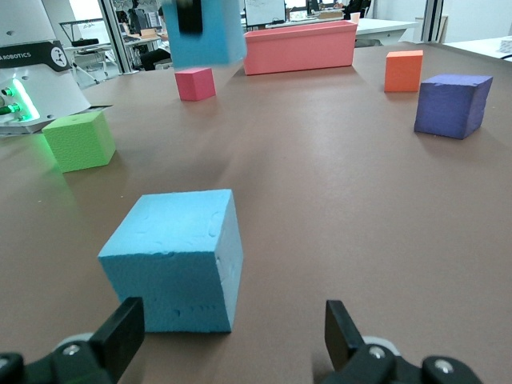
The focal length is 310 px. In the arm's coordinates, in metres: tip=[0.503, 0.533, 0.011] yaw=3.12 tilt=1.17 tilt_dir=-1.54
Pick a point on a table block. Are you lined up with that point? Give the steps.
Table block: at (178, 261)
Where the gripper would land, going straight down: (243, 332)
Gap right in the picture ≈ -0.024 m
Gap up in the picture ≈ 0.001 m
Picture right, in the arm's axes = (cos(yaw), sin(yaw)) = (cos(3.12), sin(3.12)) = (-1.000, 0.022)
Picture up, in the arm's axes = (-sin(yaw), cos(yaw)) = (-0.022, -1.000)
Move = gap right * picture right + gap up * picture up = -0.024 * (-1.000, 0.022) + 0.001 * (-0.022, -1.000) = (0.024, -0.002) m
New position = tip + move = (0.503, 0.533) + (0.024, -0.002) = (0.527, 0.531) m
Length of the move = sqrt(0.024^2 + (-0.002)^2) = 0.024 m
Lined up (within 0.02 m)? 0.024 >= 0.02, so no
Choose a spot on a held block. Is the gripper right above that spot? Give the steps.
Held block: at (205, 33)
Where the gripper would land, going straight down: (243, 332)
Gap right in the picture ≈ -0.028 m
Gap up in the picture ≈ 0.248 m
Picture right, in the arm's axes = (cos(yaw), sin(yaw)) = (cos(3.12), sin(3.12)) = (-1.000, 0.022)
Picture up, in the arm's axes = (-sin(yaw), cos(yaw)) = (-0.022, -1.000)
Move = gap right * picture right + gap up * picture up = -0.028 * (-1.000, 0.022) + 0.248 * (-0.022, -1.000) = (0.023, -0.249) m
New position = tip + move = (0.503, 0.533) + (0.023, -0.249) = (0.526, 0.284) m
Length of the move = sqrt(0.023^2 + (-0.249)^2) = 0.250 m
Lined up (within 0.02 m)? 0.250 >= 0.02, so no
